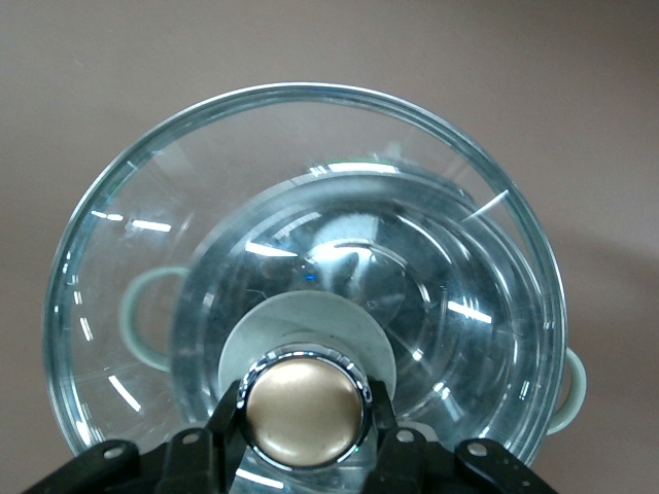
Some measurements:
depth of the tan knob @ (x=305, y=410)
Report lengths in mm. Reply in plain English.
The tan knob @ (x=305, y=410) lies at roughly 131 millimeters from the camera.
Report the depth value at point (x=487, y=25). Report lengths in mm. Reply in plain English.
Measured from the camera, point (x=487, y=25) is 345 millimeters away.
what is distance of point (x=389, y=77) to the camera
Report lengths in mm. Reply in plain English.
The depth of point (x=389, y=77) is 350 millimeters.
